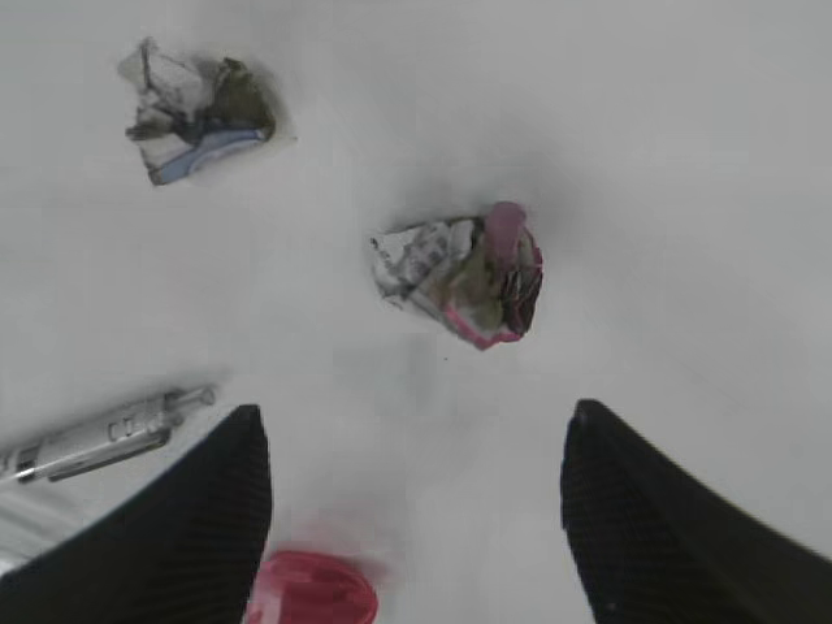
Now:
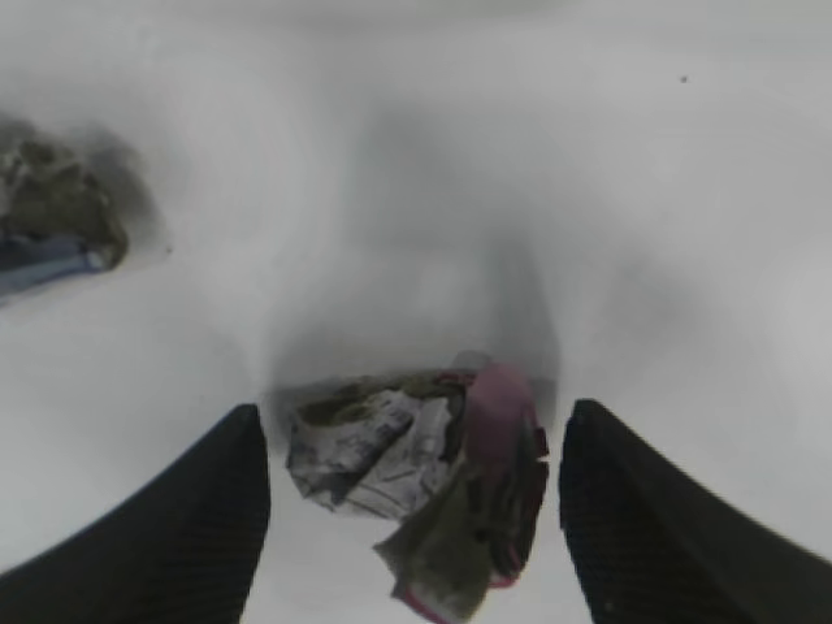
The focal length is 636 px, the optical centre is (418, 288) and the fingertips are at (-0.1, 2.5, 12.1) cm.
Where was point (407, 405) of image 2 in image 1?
[446, 232]
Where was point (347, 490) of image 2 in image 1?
[409, 293]
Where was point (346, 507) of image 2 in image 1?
[409, 305]
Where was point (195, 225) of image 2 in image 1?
[312, 118]
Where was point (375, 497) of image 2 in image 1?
[428, 302]
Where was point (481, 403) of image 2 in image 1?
[493, 223]
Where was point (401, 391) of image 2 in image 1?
[442, 222]
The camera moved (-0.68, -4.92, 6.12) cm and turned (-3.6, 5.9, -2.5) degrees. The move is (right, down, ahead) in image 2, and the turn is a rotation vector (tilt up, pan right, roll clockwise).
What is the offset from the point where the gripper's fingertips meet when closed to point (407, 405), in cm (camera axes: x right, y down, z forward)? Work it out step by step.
In image 1: (446, 232)
Lens distortion: small
Corrected for the turn = (446, 232) rotated by (3.6, -5.9, 2.5) degrees = (384, 191)
Shift in y = 191 - 405 = -214 px
Pixels from centre = 191 - 288 = -97 px
Depth = (focal length * move down - pixels from centre * move ahead) / shift = (636 * (-4.92) - (-97) * 6.12) / (-214) = (-3129.12 - (-593.64)) / (-214) = -2535.48 / (-214) = 11.8 cm
Right of the camera = (x - centre x) * depth / focal length = (407 - 418) * 11.8 / 636 = -0.2 cm
Down from the camera = (y - centre y) * depth / focal length = (405 - 288) * 11.8 / 636 = 2.2 cm
Offset = (right, down, depth) - fingertips = (-0.2, 2.2, 11.8) - (-0.1, 2.5, 12.1) = (-0.1, -0.3, -0.3) cm
Between the fingers? yes
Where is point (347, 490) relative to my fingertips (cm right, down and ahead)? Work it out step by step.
In image 1: (409, 293)
Lens distortion: small
Corrected for the turn = (409, 293) rotated by (3.6, -5.9, 2.5) degrees = (344, 251)
Shift in y = 251 - 490 = -239 px
Pixels from centre = 251 - 288 = -37 px
Depth = (focal length * move down - pixels from centre * move ahead) / shift = (636 * (-4.92) - (-37) * 6.12) / (-239) = (-3129.12 - (-226.44)) / (-239) = -2902.68 / (-239) = 12.1 cm
Right of the camera = (x - centre x) * depth / focal length = (347 - 418) * 12.1 / 636 = -1.4 cm
Down from the camera = (y - centre y) * depth / focal length = (490 - 288) * 12.1 / 636 = 3.8 cm
Offset = (right, down, depth) - fingertips = (-1.4, 3.8, 12.1) - (-0.1, 2.5, 12.1) = (-1.3, 1.3, 0.0) cm
Between the fingers? maybe
